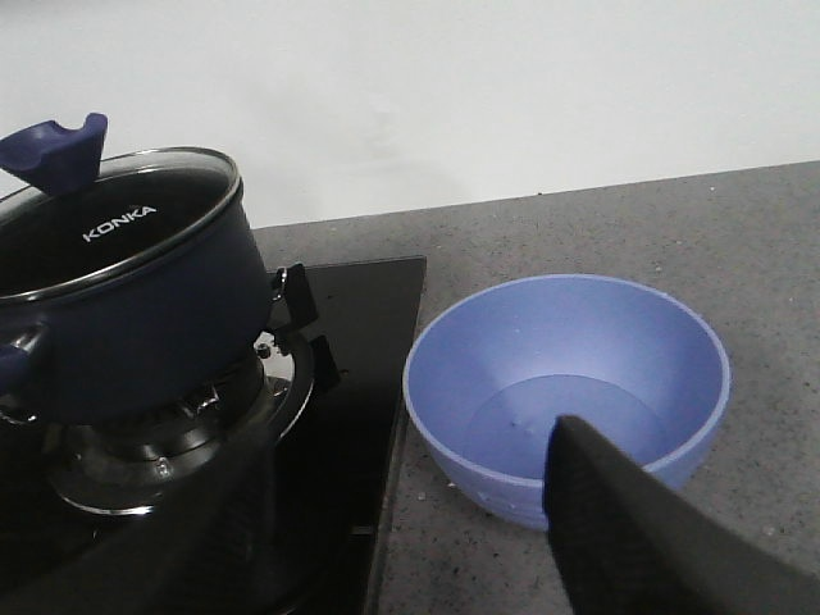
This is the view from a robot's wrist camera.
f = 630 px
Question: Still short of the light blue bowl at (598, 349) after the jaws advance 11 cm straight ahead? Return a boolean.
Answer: True

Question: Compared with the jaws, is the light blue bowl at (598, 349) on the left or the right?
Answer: Right.

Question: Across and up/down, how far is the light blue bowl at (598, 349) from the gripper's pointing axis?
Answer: 11.2 cm to the right; 9.1 cm down.

